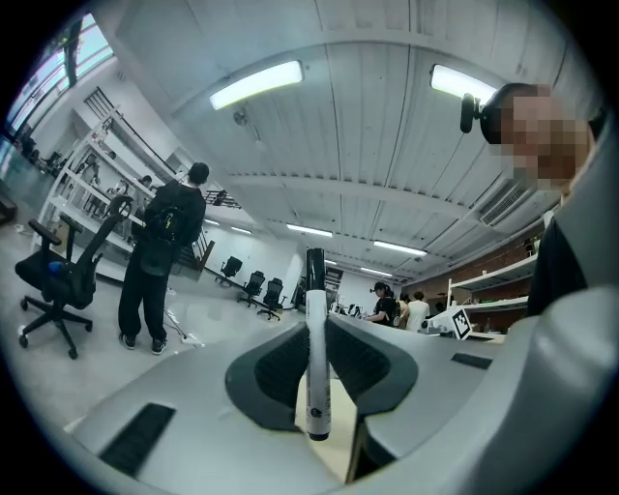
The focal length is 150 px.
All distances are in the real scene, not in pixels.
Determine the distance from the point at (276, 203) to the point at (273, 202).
0.08m

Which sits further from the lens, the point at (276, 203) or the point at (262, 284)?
the point at (262, 284)

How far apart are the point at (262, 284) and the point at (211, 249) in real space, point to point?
2.37m

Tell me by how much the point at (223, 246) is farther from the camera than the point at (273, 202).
1.46m

